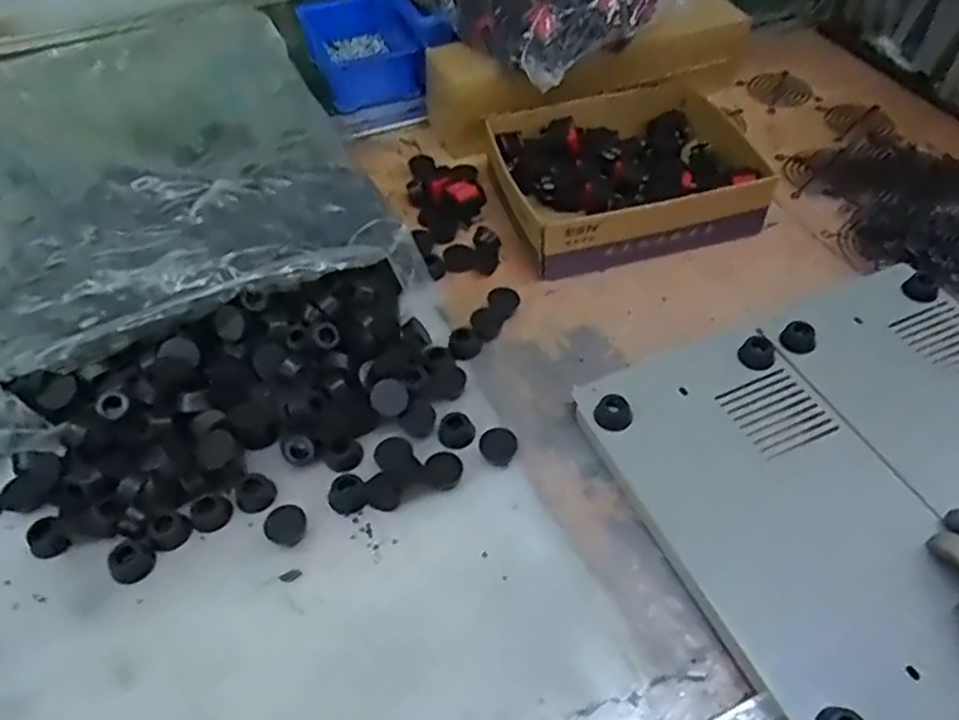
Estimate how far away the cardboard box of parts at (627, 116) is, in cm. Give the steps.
Endpoints: (504, 207), (762, 156)
Actual size ≈ 22.6 cm
Size in the image = sqrt((762 - 504)^2 + (207 - 156)^2) = 263 px
Focal length ≈ 720 px
Distance = focal length * actual size / size in the image = 720 * 22.6 / 263 = 61.9 cm
